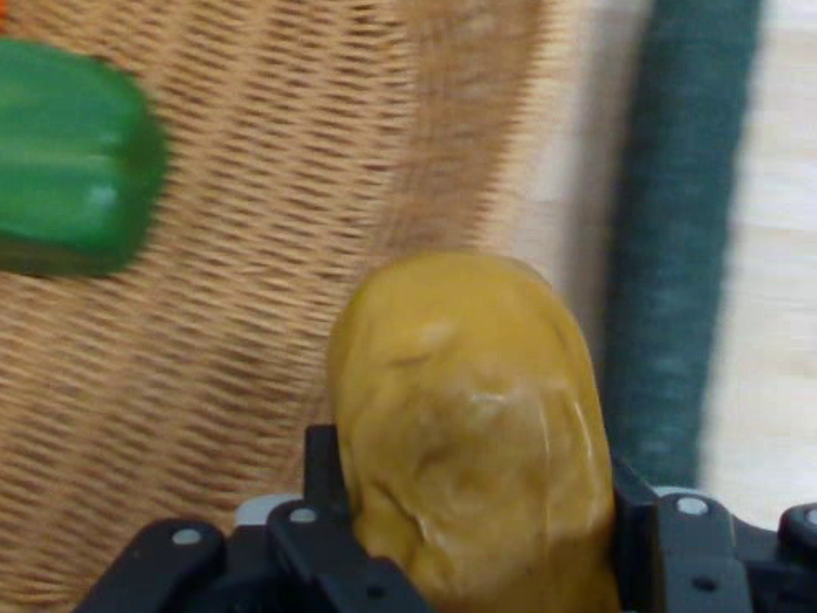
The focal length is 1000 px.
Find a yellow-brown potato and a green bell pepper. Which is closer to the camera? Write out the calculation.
Yellow-brown potato: pixel (473, 437), depth ~ 15.2 cm
Green bell pepper: pixel (23, 152), depth ~ 30.6 cm
Depths: 15.2 < 30.6
Closer: yellow-brown potato
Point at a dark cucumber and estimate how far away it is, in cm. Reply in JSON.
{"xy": [685, 213], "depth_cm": 30.5}
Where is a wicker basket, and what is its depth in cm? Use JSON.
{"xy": [255, 213], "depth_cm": 35.4}
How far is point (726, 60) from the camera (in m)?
0.31
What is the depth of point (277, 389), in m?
0.34
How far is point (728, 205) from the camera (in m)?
0.31
